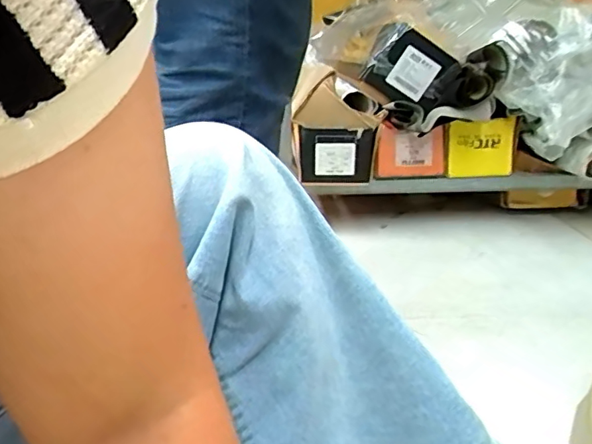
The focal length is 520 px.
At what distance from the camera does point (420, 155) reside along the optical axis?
4.421 feet

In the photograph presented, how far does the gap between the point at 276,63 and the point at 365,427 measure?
416mm

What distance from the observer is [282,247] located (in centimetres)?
34.9

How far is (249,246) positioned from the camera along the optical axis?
1.102ft

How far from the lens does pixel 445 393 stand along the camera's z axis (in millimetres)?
365

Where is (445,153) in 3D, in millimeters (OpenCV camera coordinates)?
(377, -173, 1350)

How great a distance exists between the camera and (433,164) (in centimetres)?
136.3

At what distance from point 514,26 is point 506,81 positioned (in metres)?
0.162

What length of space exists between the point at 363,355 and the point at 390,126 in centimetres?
100.5

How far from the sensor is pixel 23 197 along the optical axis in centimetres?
14.9

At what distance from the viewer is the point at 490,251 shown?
51.74 inches

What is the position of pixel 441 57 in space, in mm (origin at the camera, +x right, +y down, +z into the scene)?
(344, -393, 1273)

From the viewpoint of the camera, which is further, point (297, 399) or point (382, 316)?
point (382, 316)

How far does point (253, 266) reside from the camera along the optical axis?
33.8 centimetres

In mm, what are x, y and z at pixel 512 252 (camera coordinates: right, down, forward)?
(526, 75, 1317)

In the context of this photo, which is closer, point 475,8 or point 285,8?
point 285,8

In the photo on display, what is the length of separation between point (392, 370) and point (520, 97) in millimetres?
1049

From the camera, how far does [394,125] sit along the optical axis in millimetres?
1337

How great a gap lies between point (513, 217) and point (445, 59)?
499 mm

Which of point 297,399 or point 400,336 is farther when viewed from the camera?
point 400,336

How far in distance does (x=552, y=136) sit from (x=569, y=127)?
3.9cm

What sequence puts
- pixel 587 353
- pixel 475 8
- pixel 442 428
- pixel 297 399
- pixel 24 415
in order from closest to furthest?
pixel 24 415
pixel 297 399
pixel 442 428
pixel 587 353
pixel 475 8

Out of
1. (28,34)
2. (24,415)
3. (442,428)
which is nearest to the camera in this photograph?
(28,34)
